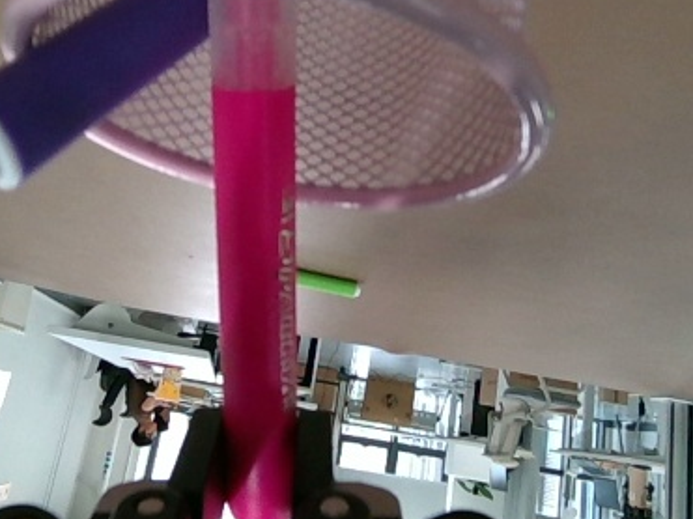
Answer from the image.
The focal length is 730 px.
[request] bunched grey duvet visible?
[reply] No.
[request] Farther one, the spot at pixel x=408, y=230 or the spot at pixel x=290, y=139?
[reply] spot at pixel x=408, y=230
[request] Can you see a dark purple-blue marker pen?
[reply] Yes.
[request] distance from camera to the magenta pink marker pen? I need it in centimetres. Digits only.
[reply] 11.9
